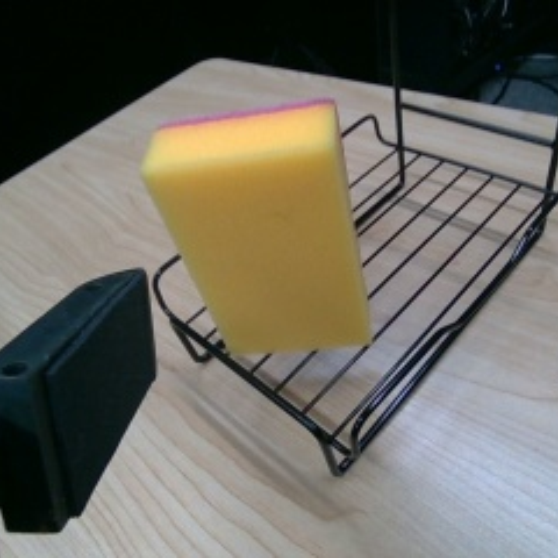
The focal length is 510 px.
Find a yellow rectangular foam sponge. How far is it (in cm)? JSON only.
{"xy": [245, 168], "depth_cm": 16.9}
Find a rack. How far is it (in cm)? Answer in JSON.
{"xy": [449, 215], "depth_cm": 34.0}
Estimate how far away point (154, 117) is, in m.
0.54
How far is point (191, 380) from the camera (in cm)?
28.6
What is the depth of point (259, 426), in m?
0.26
